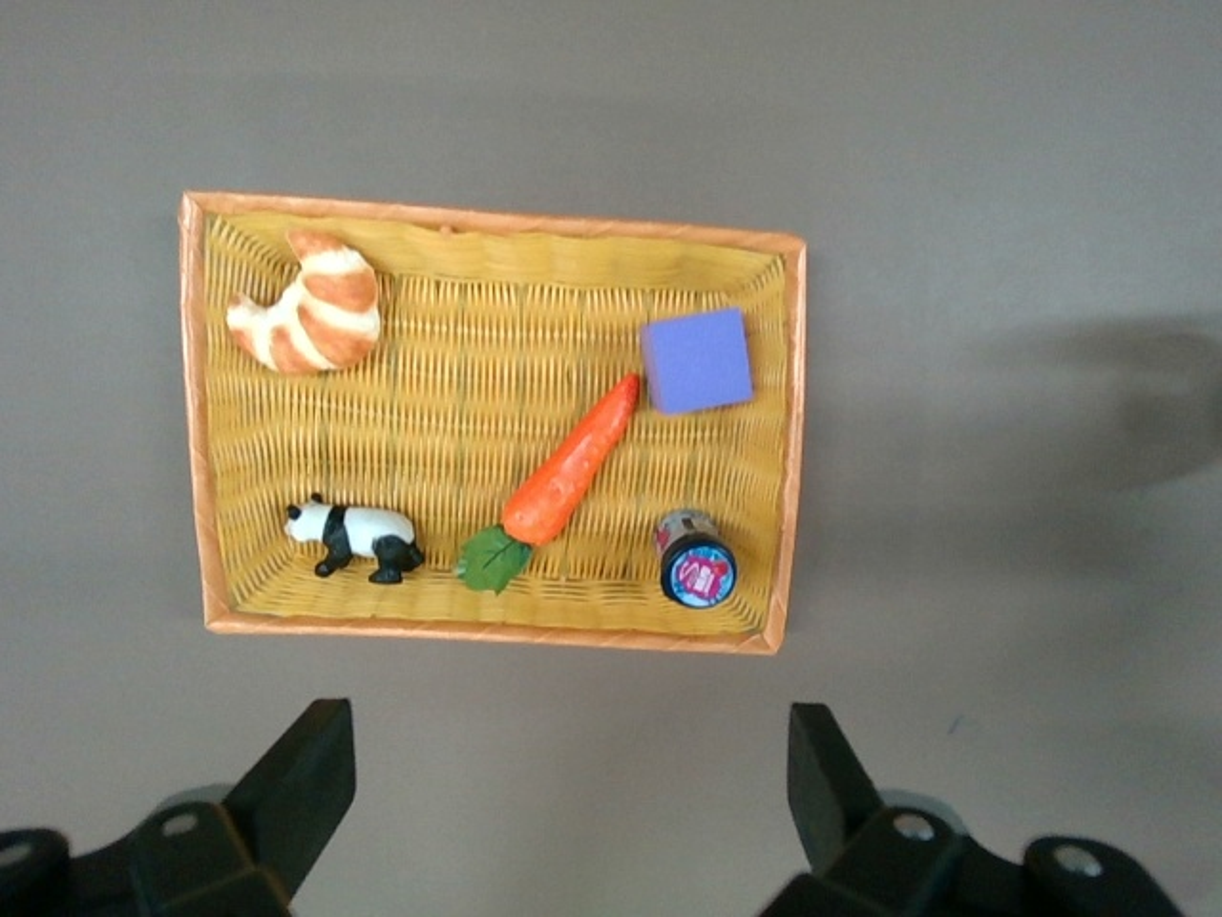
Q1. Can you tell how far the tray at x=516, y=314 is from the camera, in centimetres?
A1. about 52.9 cm

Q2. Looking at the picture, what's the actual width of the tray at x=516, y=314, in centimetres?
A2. about 27.6 cm

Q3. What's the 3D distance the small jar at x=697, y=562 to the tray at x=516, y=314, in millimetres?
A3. about 217 mm

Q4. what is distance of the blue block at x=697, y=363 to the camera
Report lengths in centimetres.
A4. about 47.7 cm

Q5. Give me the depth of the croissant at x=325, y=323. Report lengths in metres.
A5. about 0.475 m

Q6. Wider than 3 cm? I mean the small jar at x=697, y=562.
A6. yes

